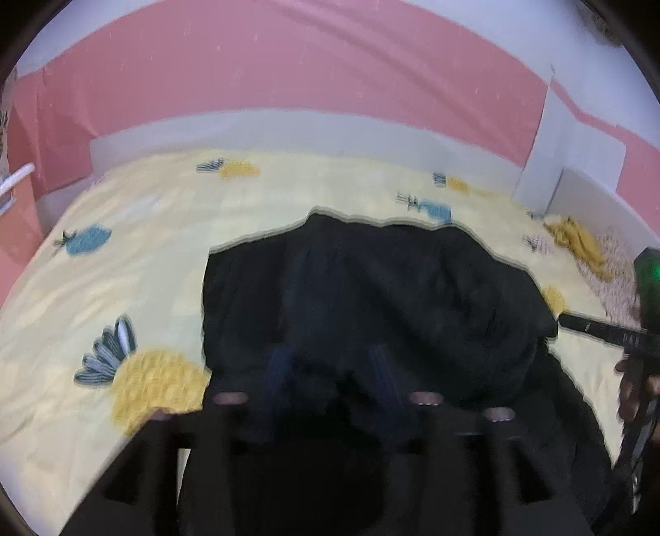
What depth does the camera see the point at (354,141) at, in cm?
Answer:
69.1
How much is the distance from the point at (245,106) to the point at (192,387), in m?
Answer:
0.711
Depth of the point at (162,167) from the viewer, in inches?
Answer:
21.4
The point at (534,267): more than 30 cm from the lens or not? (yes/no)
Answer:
Yes
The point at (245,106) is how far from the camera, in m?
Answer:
0.569
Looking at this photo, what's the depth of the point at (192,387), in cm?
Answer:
20.5
